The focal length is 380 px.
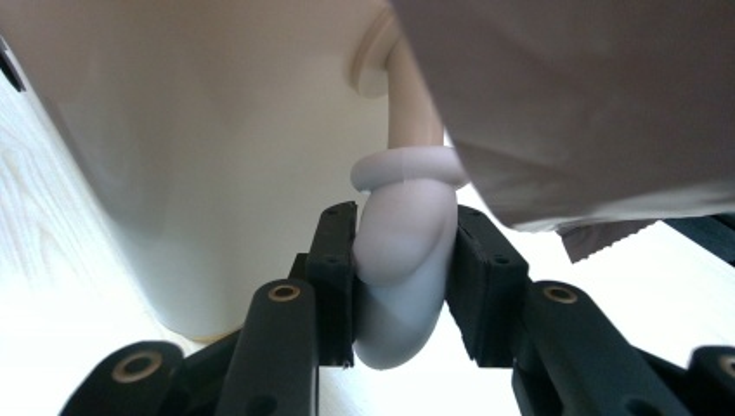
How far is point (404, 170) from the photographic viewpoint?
0.087 meters

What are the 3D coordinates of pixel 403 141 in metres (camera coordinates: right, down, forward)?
(0.009, -0.017, 0.096)

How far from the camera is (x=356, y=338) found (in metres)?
0.090

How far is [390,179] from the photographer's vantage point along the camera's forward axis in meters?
0.088

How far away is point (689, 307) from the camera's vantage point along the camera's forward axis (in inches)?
14.49

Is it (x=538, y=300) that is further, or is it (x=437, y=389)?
(x=437, y=389)

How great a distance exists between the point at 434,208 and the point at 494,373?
0.246 metres

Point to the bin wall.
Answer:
(215,130)

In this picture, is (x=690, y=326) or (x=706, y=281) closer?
(x=690, y=326)

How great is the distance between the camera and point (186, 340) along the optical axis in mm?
242

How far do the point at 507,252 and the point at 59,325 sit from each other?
289mm

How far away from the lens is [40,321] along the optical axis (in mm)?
243

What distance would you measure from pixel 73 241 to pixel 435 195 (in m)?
0.314

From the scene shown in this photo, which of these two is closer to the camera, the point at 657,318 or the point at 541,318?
the point at 541,318

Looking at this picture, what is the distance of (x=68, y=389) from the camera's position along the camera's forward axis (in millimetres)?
222

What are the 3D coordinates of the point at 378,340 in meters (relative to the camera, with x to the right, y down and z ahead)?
(0.003, 0.031, 0.088)

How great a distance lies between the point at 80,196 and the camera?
317mm

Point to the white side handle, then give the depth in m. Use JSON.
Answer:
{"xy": [403, 252], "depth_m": 0.083}
